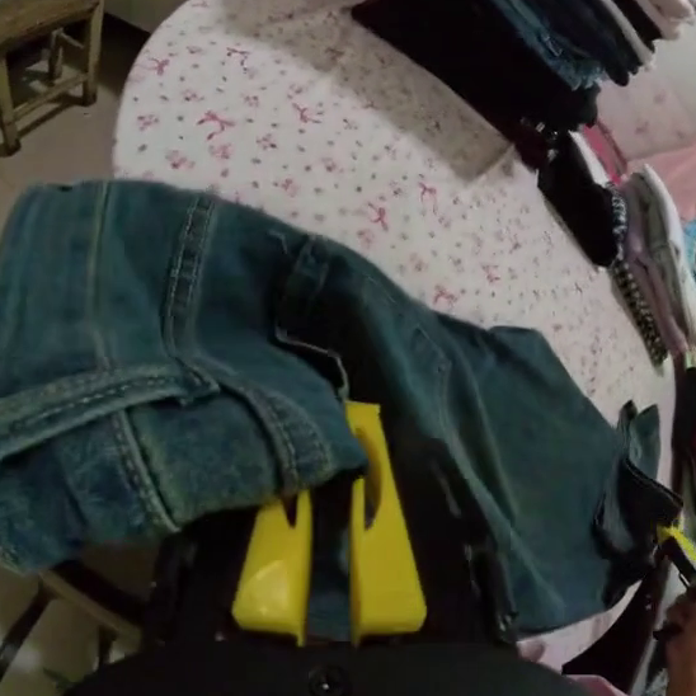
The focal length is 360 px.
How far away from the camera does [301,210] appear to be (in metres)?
0.26

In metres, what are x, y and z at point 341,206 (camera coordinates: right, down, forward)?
(-0.005, -0.114, 0.279)

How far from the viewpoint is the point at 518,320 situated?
0.36m

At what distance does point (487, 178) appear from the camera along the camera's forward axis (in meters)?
0.42

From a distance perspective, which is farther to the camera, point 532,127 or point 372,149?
point 532,127

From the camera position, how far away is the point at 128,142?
203 mm

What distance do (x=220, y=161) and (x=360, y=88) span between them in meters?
0.22

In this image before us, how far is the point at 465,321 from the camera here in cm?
28.6

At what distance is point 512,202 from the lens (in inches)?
17.36

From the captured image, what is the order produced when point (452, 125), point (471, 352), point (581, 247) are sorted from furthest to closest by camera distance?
1. point (581, 247)
2. point (452, 125)
3. point (471, 352)

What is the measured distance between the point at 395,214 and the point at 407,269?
56 mm

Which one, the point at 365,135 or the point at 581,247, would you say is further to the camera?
the point at 581,247

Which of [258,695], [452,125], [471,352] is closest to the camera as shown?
[258,695]

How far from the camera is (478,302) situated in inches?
13.12

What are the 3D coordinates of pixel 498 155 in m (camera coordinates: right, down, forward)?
(0.217, -0.285, 0.464)

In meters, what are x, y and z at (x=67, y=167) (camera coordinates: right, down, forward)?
(-0.179, -0.128, 0.178)

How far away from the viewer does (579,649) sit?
31.3 cm

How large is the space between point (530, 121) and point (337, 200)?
42.1 cm

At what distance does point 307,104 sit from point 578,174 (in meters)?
0.42

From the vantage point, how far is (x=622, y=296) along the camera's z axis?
624 millimetres

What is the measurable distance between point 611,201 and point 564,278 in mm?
396

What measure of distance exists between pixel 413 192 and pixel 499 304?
14.0 cm

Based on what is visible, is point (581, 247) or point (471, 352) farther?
point (581, 247)
